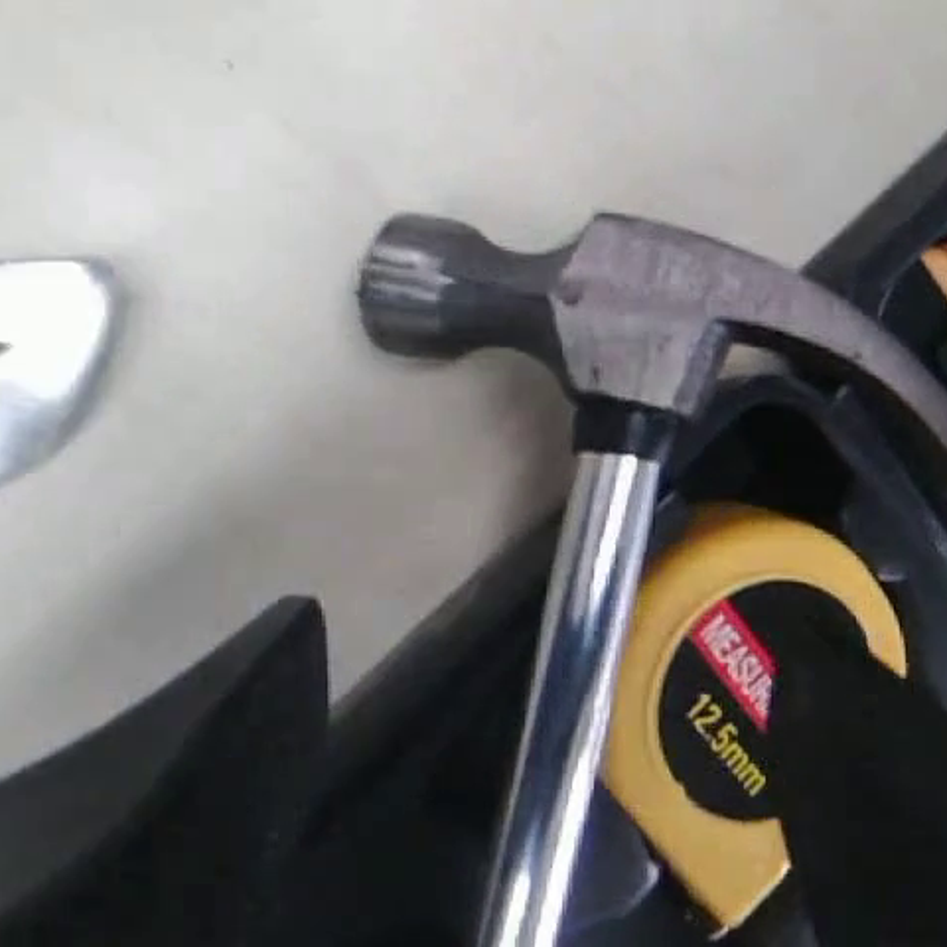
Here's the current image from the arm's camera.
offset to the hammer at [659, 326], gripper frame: Right: 2 cm, up: 4 cm and forward: 2 cm.
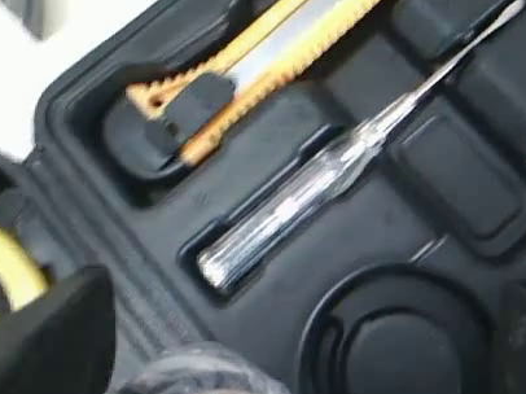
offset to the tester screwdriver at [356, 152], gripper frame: Right: 2 cm, up: 0 cm and forward: 10 cm.
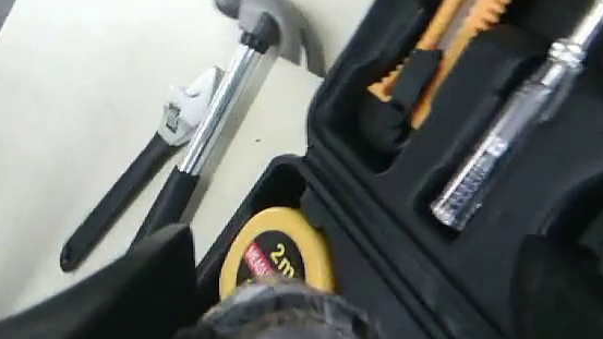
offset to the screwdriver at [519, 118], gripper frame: Right: 6 cm, up: 2 cm and forward: 6 cm.
